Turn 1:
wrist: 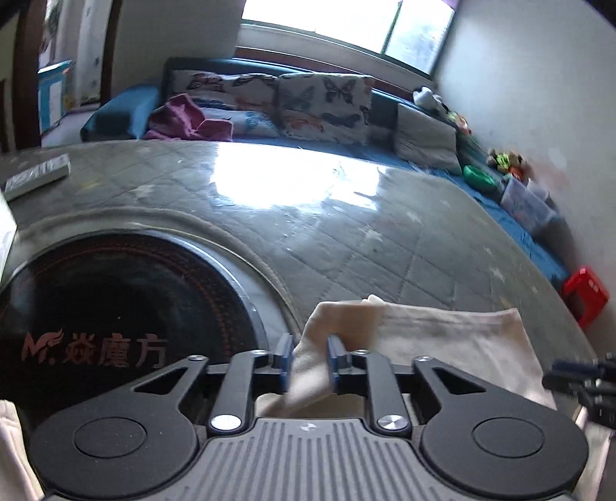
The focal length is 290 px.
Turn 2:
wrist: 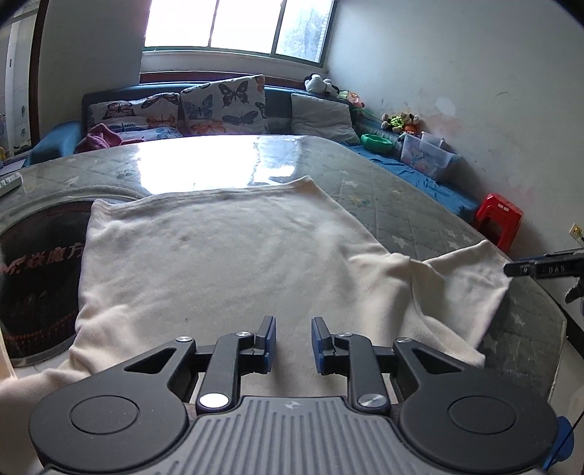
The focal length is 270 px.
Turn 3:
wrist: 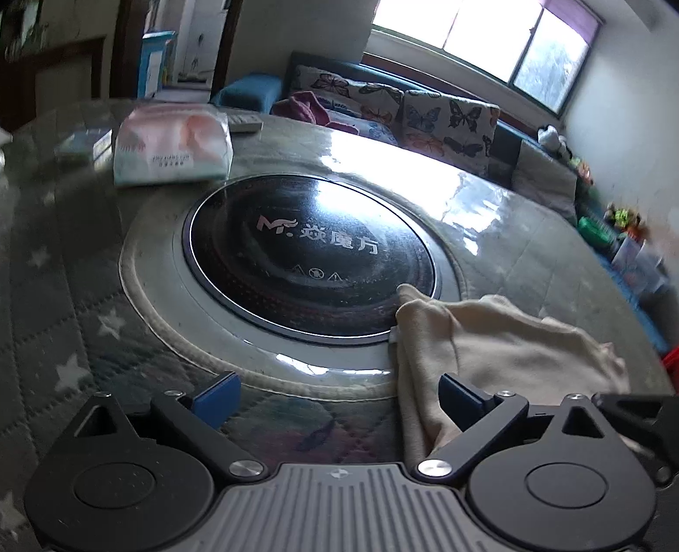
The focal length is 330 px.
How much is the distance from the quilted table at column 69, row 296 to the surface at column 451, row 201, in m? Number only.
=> 0.470
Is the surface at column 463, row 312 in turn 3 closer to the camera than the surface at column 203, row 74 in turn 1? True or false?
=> True.
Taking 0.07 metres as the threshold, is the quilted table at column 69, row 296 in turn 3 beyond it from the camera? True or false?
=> True.
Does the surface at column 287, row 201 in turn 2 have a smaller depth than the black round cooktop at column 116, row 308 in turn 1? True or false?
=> False.
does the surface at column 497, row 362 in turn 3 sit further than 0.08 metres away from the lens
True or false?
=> True.
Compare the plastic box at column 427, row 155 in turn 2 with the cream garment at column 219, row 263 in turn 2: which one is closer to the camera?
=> cream garment
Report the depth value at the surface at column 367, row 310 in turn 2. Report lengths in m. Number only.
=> 0.200
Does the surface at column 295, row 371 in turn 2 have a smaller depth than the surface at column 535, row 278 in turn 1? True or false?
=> True.
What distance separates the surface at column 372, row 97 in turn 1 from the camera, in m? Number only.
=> 1.662
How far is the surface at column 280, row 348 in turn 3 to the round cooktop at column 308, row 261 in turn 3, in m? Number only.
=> 0.091
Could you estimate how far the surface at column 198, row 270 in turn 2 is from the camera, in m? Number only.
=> 0.203
